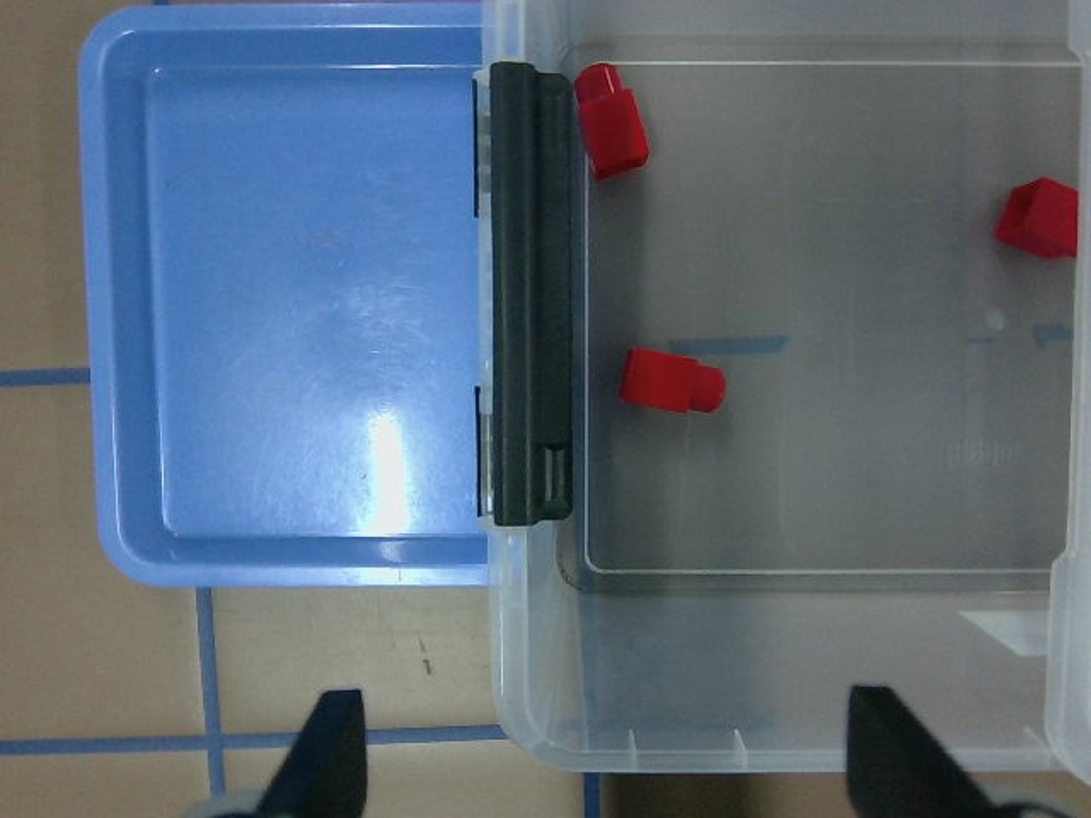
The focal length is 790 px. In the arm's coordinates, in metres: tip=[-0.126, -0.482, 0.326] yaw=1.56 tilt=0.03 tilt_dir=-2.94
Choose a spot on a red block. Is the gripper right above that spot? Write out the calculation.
Red block: pixel (1040, 220)
Spot straight below the gripper: (574, 466)
Gap right in the image ≈ 0.266 m
Gap up in the image ≈ 0.144 m
Image right, in the arm's axes = (cos(yaw), sin(yaw)) = (cos(1.56), sin(1.56)) = (0.011, 1.000)
Image up, in the arm's axes = (-sin(yaw), cos(yaw)) = (-1.000, 0.011)
Move = gap right × image right + gap up × image up = 0.266 × (0.011, 1.000) + 0.144 × (-1.000, 0.011) = (-0.141, 0.268) m
New position = tip + move = (-0.126, -0.482) + (-0.141, 0.268) = (-0.267, -0.214) m
Distance to move = √((-0.141)² + 0.268²) = 0.303 m
Lined up (within 0.02 m)? 0.303 ≥ 0.02, so no
